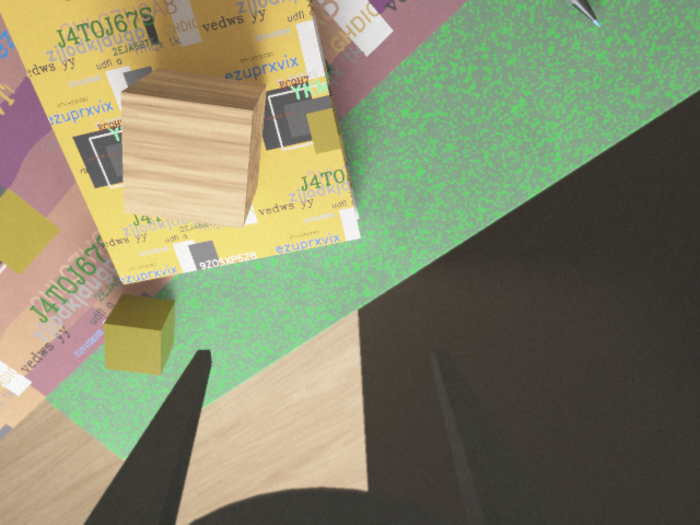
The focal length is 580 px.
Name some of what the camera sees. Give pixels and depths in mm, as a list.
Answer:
- book (203, 42): 261 mm
- cube (139, 334): 329 mm
- block (191, 147): 231 mm

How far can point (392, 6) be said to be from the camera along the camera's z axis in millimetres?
281

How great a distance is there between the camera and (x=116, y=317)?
33.2cm

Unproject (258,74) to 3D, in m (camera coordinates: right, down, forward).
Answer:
(-0.043, -0.088, 0.268)

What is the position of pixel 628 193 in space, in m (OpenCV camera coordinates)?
(0.400, -0.100, 0.856)

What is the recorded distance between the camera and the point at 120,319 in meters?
0.330

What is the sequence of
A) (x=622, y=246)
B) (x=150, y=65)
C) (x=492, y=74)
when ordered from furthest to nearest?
1. (x=622, y=246)
2. (x=492, y=74)
3. (x=150, y=65)

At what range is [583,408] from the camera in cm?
63.2

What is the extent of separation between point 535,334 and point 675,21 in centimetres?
52.4

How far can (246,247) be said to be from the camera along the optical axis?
12.24 inches

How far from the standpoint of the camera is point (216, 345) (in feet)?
1.229

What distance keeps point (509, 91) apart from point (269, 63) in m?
0.124

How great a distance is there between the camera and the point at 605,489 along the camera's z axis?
1.808ft

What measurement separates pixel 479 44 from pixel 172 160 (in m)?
0.163

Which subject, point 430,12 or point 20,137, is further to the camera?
point 20,137

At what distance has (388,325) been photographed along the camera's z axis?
1003 millimetres

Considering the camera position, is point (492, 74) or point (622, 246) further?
point (622, 246)
